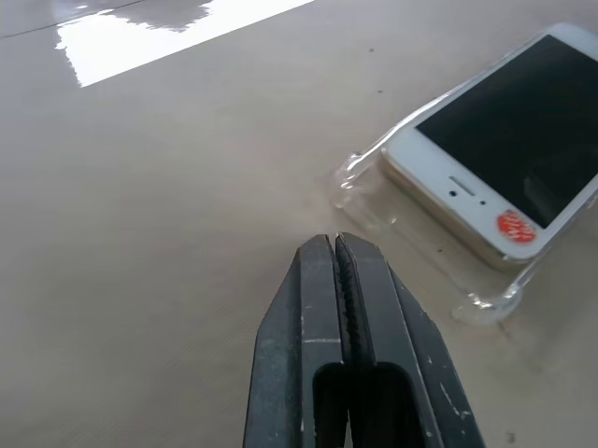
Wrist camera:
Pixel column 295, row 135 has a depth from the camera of 13.0 centimetres.
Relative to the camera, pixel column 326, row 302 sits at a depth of 6.7 centimetres.
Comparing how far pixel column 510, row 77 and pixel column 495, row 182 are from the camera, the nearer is pixel column 495, row 182.
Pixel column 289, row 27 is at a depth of 15.5 centimetres.
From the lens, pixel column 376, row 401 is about 6.0 centimetres away.
